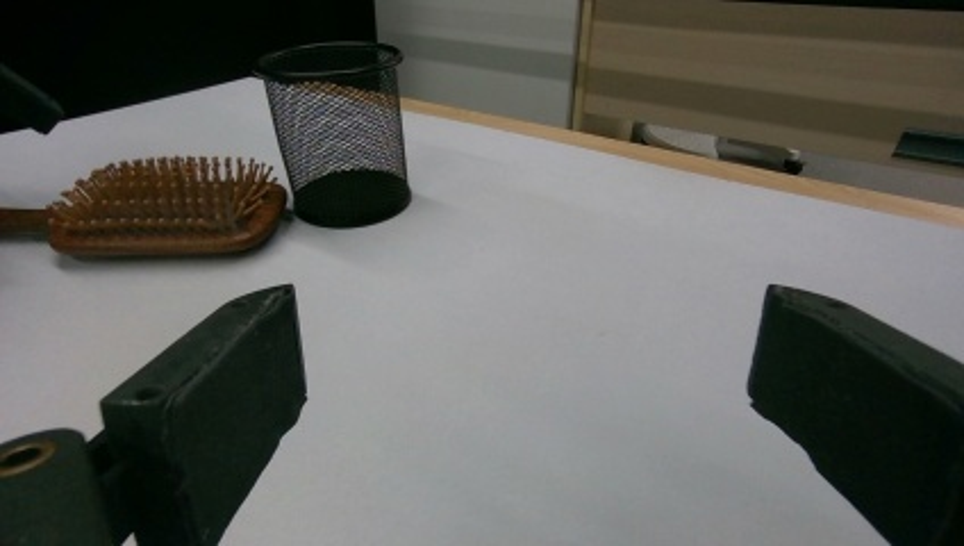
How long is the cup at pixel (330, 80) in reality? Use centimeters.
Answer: 12.7
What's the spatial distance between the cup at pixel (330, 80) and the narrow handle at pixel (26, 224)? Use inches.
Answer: 8.5
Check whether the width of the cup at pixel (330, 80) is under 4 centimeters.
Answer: No
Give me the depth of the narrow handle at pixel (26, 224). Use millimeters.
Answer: 305
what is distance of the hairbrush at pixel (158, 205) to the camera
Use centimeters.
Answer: 29.0
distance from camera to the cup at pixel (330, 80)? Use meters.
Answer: 0.271
